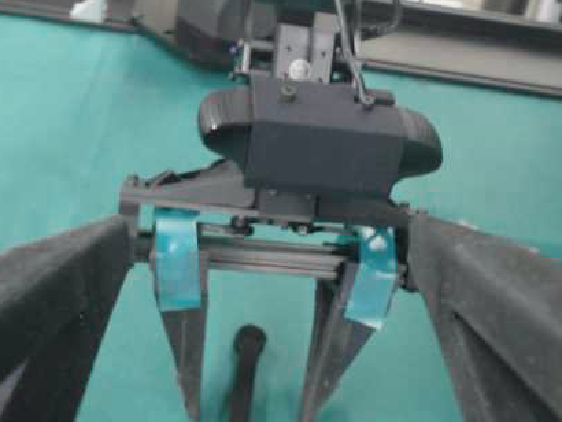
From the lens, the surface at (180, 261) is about 34 cm away.
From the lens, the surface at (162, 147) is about 65 cm away.
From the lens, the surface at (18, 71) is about 70 cm away.
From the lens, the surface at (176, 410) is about 44 cm away.
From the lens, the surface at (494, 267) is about 12 cm away.
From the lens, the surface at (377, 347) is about 51 cm away.
